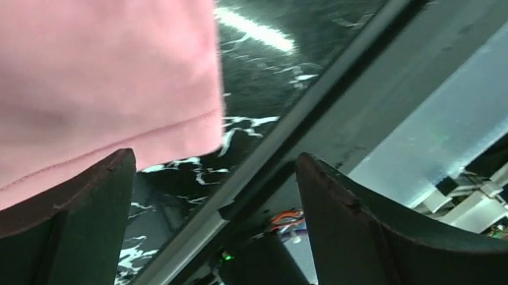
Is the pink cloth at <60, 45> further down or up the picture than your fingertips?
up
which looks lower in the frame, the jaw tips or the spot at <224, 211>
the spot at <224, 211>
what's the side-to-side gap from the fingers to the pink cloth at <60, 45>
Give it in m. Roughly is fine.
left: 0.05 m
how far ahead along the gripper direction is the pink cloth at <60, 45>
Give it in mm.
roughly 15 mm
